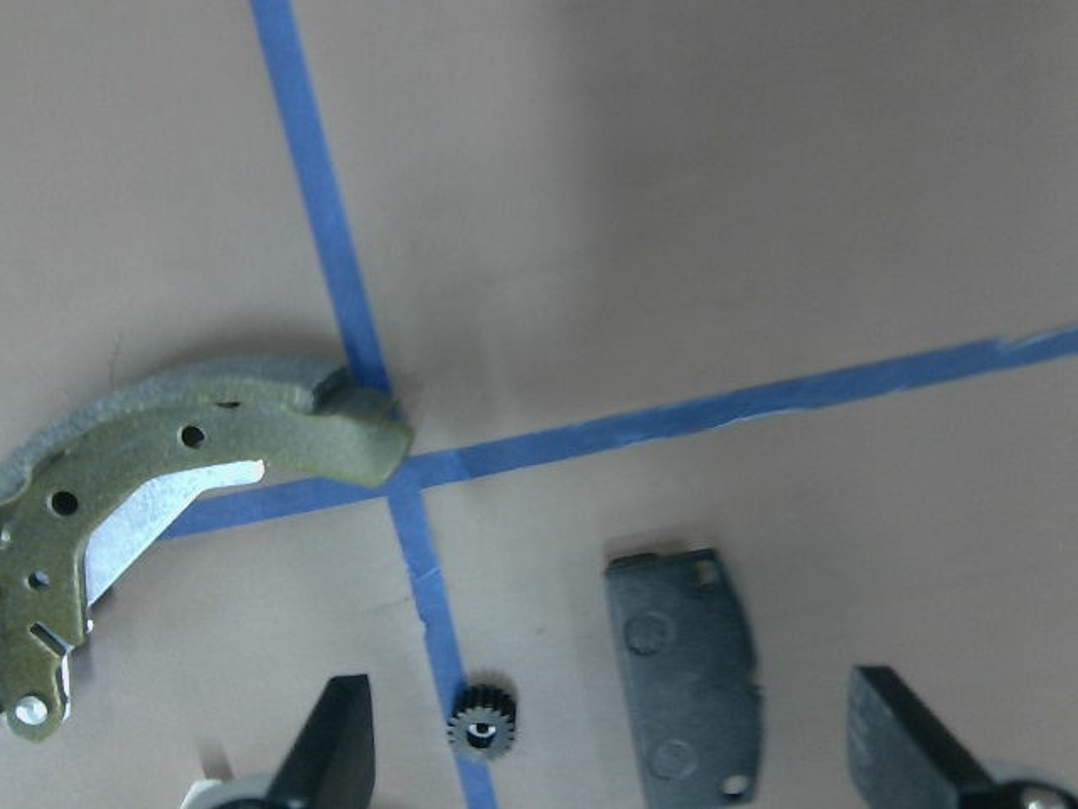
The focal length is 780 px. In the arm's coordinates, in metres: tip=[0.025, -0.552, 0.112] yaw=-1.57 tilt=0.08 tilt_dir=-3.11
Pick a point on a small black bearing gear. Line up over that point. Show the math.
Small black bearing gear: pixel (484, 712)
Where the gripper would land: (586, 550)
Offset right in the image: about -0.031 m
Offset up in the image: about -0.049 m
Image right, in the arm's axes = (cos(yaw), sin(yaw)) = (cos(-1.57), sin(-1.57)) = (0.001, -1.000)
Image up, in the arm's axes = (-sin(yaw), cos(yaw)) = (1.000, 0.001)
Move = offset right * image right + offset up * image up = -0.031 * (0.001, -1.000) + (-0.049) * (1.000, 0.001) = (-0.049, 0.031) m
Target = tip + move = (0.025, -0.552) + (-0.049, 0.031) = (-0.024, -0.521) m
Length of the move = sqrt((-0.049)^2 + 0.031^2) = 0.058 m
Already lined up (within 0.02 m)? 0.058 >= 0.02, so no
